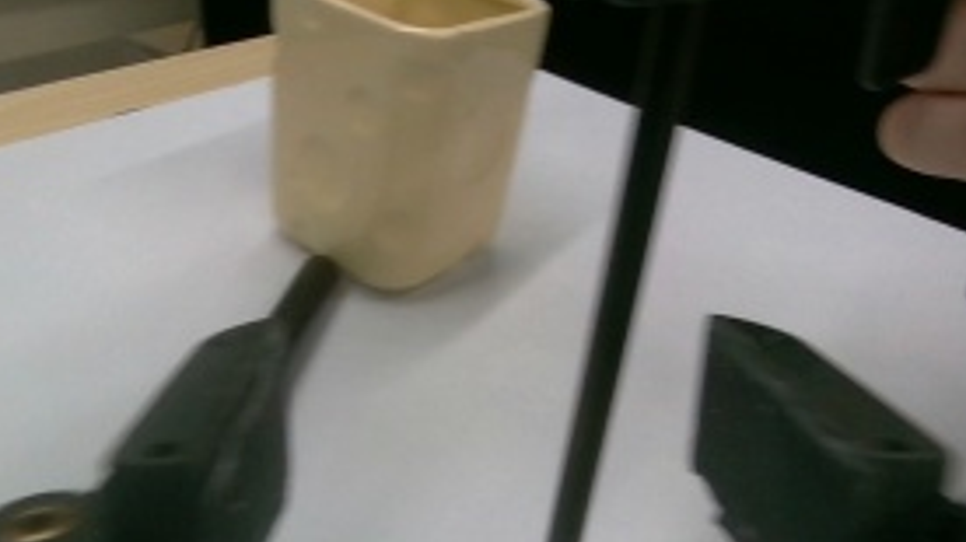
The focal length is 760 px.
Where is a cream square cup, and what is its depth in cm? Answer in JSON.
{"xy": [407, 36], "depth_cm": 24.0}
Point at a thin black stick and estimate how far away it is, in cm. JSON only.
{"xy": [663, 75], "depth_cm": 9.0}
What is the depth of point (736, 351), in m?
0.09
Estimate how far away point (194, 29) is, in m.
1.70
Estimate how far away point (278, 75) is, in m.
0.28
